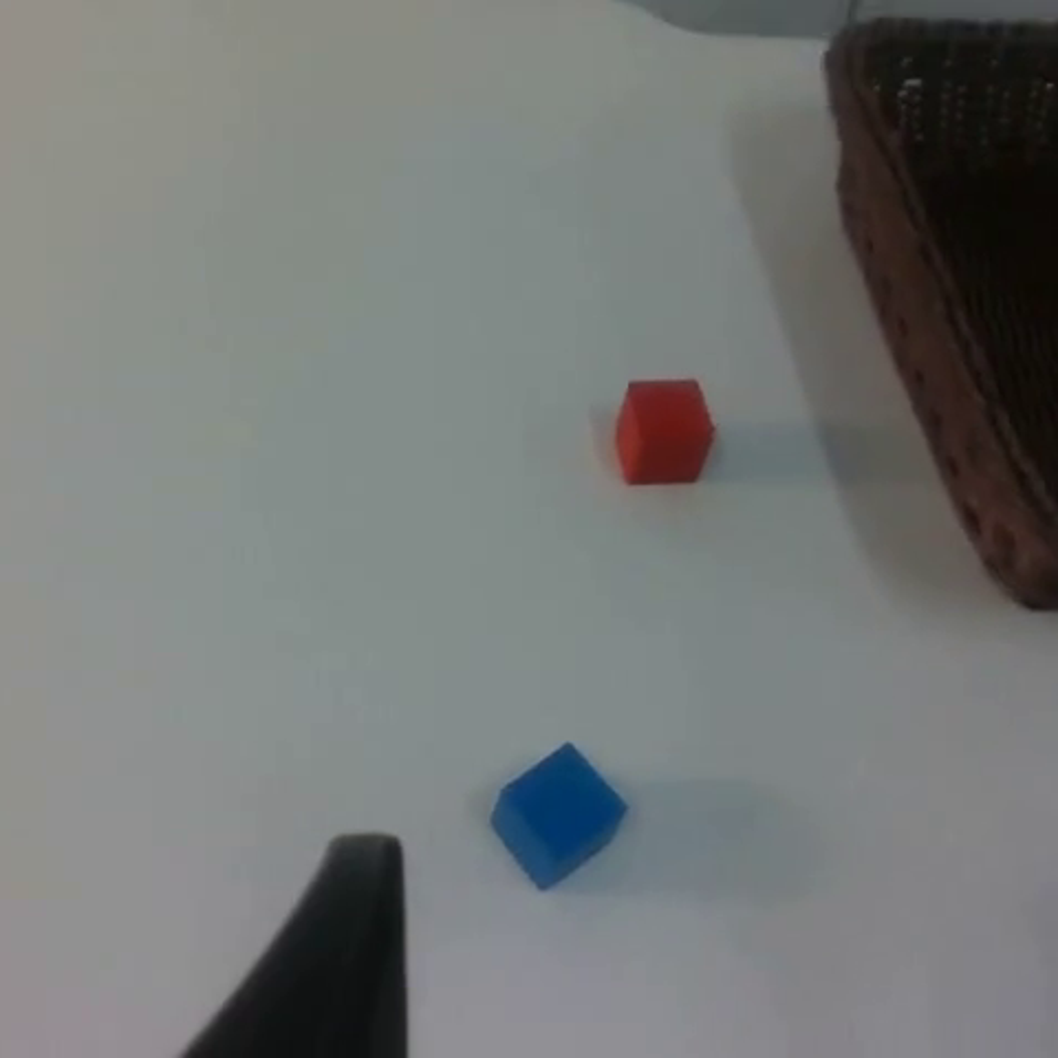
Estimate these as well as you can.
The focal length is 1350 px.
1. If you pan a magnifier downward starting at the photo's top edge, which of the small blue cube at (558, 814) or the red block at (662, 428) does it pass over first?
the red block
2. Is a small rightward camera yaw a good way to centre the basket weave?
yes
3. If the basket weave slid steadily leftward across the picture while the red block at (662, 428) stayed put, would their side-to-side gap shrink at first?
yes
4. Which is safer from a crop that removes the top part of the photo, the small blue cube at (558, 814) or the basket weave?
the small blue cube
